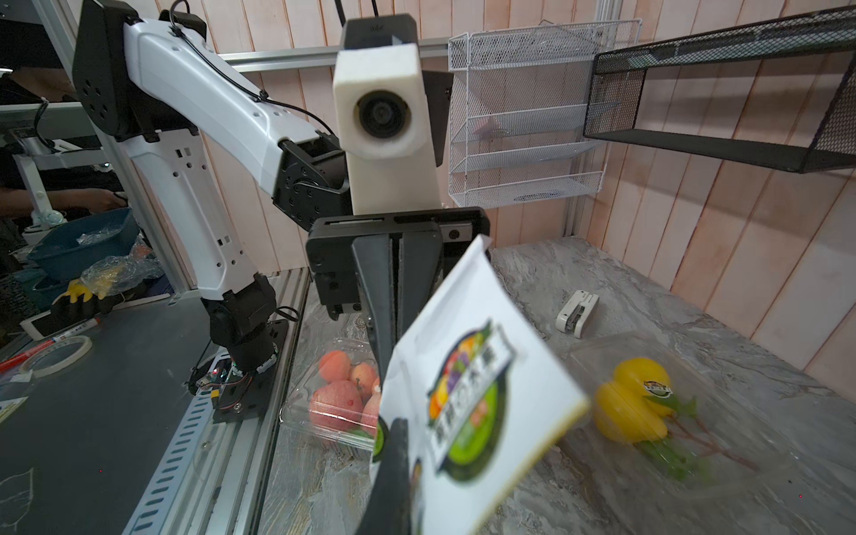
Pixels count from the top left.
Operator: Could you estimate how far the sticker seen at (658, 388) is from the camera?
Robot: 0.323 m.
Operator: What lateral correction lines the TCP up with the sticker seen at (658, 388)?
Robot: Right 0.266 m.
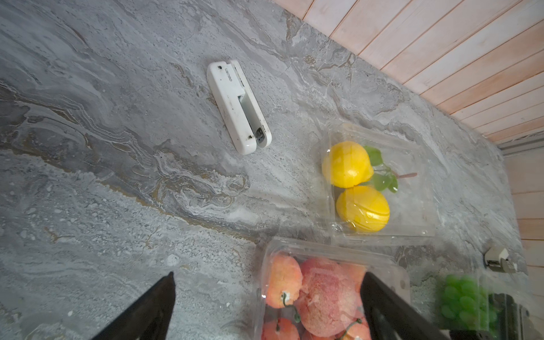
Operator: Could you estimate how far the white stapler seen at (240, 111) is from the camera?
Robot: 0.215 m.
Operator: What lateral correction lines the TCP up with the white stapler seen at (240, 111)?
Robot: Left 0.030 m.
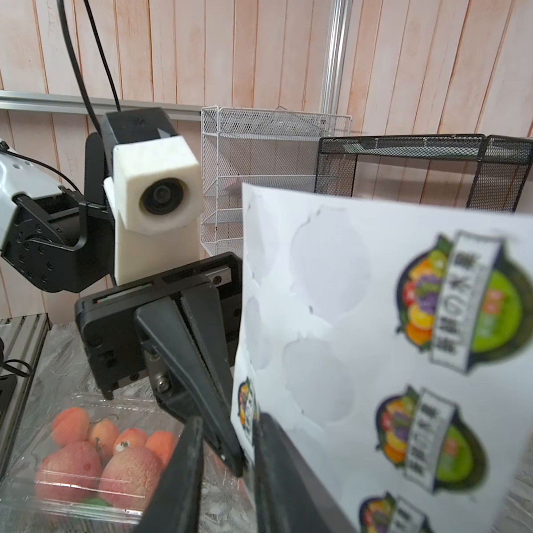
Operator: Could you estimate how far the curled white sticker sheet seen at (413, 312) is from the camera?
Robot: 0.057 m.
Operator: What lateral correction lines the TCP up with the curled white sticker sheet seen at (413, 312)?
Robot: Right 0.034 m.
